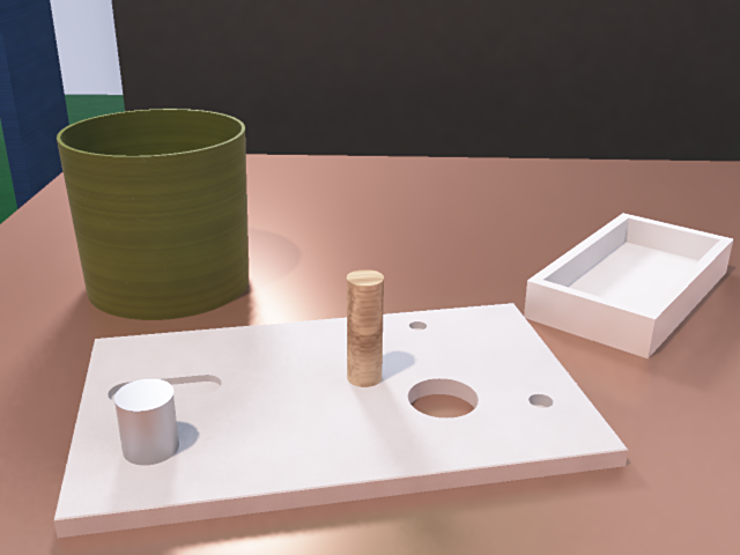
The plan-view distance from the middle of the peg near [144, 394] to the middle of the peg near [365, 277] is 9.3 cm.
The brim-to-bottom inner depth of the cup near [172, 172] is 8.2 cm.
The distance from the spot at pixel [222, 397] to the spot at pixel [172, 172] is 11.2 cm.
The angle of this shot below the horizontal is 25°.
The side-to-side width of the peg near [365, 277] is 1.5 cm.
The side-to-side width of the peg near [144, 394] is 2.1 cm.
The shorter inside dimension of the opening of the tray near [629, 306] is 5.4 cm.
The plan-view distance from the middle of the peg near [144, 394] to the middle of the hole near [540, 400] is 15.5 cm.
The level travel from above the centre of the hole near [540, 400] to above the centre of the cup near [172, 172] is 22.0 cm.
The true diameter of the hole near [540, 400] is 1.0 cm.
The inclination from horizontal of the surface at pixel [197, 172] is 89°.
